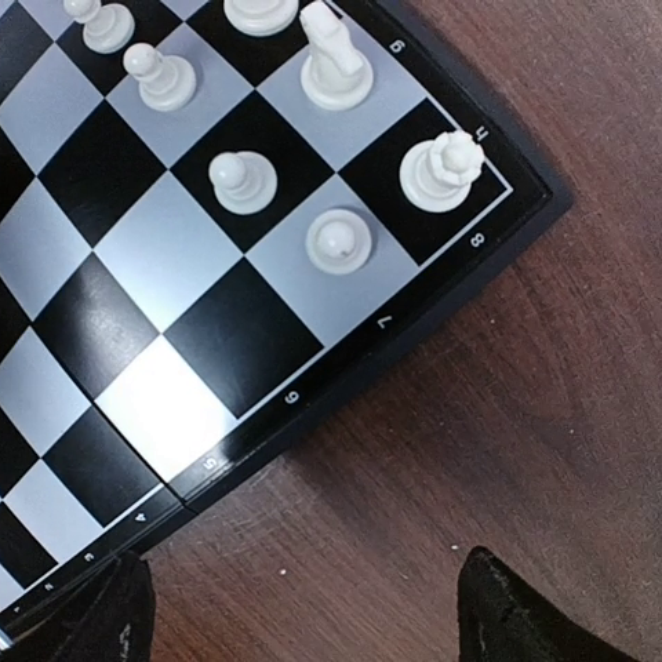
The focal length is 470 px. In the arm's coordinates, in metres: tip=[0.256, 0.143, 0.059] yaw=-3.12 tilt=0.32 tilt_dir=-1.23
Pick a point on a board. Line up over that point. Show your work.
Board: pixel (87, 348)
Where the gripper would land: (319, 482)
Offset right in the picture ≈ -0.066 m
Offset up in the picture ≈ 0.045 m
Picture right, in the arm's axes = (cos(yaw), sin(yaw)) = (cos(-3.12), sin(-3.12)) = (-1.000, -0.022)
Picture up, in the arm's axes = (-sin(yaw), cos(yaw)) = (0.022, -1.000)
Move = offset right × picture right + offset up × picture up = -0.066 × (-1.000, -0.022) + 0.045 × (0.022, -1.000) = (0.067, -0.044) m
Target = tip + move = (0.256, 0.143) + (0.067, -0.044) = (0.323, 0.099) m
Length of the move = √(0.067² + (-0.044)²) = 0.080 m
Lined up before moving (within 0.02 m)? 0.080 ≥ 0.02, so no
